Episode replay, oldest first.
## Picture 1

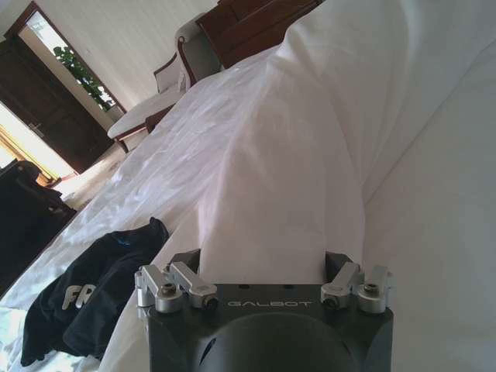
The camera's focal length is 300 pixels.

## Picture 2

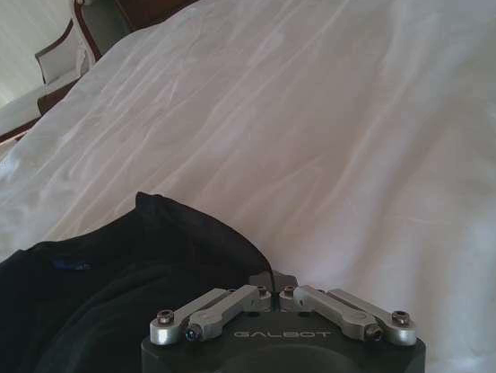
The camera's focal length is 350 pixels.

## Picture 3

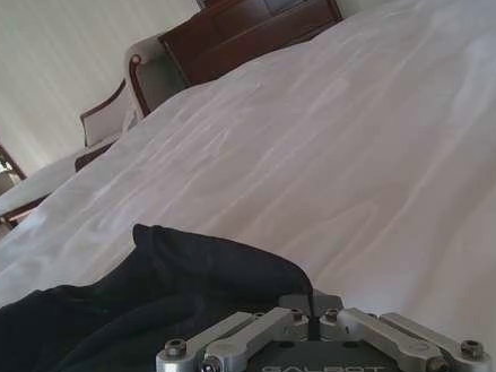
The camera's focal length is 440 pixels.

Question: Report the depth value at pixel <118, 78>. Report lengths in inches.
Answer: 143.4 in

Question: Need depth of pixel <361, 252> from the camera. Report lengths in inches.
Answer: 11.9 in

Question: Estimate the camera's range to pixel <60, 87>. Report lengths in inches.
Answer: 148.8 in

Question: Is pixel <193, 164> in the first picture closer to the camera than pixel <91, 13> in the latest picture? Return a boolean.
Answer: true

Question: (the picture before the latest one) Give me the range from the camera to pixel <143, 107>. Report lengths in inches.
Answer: 25.7 in

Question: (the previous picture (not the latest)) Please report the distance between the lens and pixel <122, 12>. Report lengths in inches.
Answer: 106.1 in

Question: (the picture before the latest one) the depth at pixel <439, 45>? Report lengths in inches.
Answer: 14.6 in

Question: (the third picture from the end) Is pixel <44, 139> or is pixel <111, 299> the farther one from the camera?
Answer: pixel <44, 139>

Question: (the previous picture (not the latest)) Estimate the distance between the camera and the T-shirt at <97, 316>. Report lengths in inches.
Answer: 8.7 in

